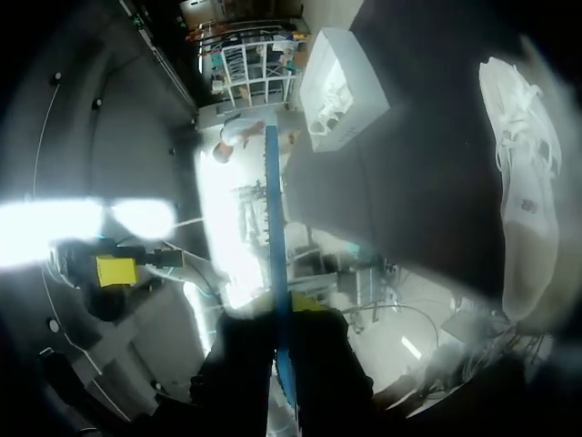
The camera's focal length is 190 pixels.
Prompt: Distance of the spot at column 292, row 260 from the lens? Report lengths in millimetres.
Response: 4430 mm.

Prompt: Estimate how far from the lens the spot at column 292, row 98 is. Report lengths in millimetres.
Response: 4062 mm.

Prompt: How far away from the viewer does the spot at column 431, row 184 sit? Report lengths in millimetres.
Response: 289 mm.

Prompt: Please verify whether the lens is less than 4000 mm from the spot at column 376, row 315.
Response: Yes.

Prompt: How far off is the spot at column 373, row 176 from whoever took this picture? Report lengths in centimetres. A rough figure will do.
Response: 50 cm.

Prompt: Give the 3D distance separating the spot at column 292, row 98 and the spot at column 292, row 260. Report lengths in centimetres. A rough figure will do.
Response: 396 cm.

